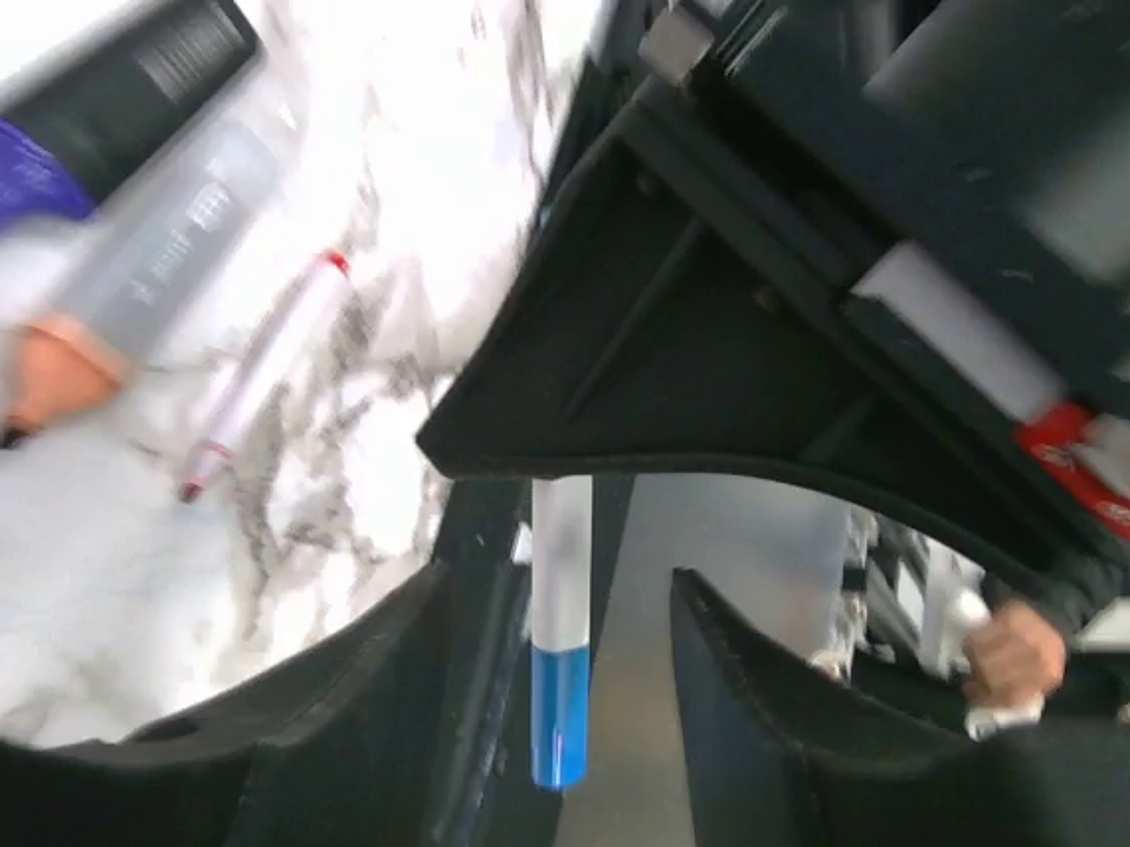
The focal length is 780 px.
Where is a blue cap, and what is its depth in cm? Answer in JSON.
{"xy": [561, 673], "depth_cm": 16.3}
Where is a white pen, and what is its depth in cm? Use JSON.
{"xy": [323, 291], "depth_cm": 23.4}
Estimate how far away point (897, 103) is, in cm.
11.0
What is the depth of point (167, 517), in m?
0.20
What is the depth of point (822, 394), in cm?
12.6
